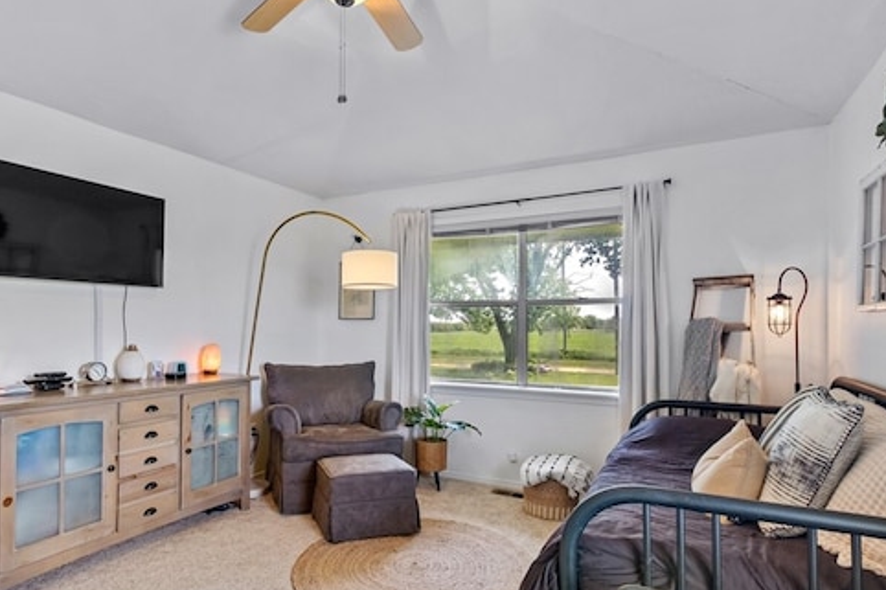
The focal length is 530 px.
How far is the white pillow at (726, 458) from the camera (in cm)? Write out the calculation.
Edges: (740, 420), (740, 499)
Actual size ~ 25.0 cm
Apparent size = 499 - 420 = 79 px
Depth = focal length * actual size / apparent size = 530 * 25.0 / 79 = 167.7 cm
